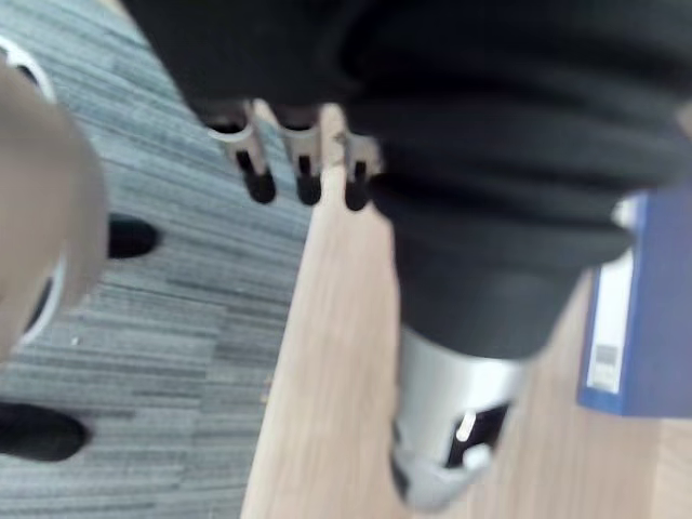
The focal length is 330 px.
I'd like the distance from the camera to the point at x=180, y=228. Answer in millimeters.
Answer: The camera is 546 millimeters from the point at x=180, y=228.
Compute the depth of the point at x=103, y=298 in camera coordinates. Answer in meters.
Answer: It's about 0.496 meters away.
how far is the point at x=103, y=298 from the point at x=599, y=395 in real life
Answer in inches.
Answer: Around 25.1 inches, point to point.
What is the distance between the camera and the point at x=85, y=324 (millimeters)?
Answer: 485 millimeters.
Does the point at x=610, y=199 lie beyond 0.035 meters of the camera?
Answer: Yes
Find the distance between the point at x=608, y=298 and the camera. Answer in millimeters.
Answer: Roughly 306 millimeters from the viewpoint.
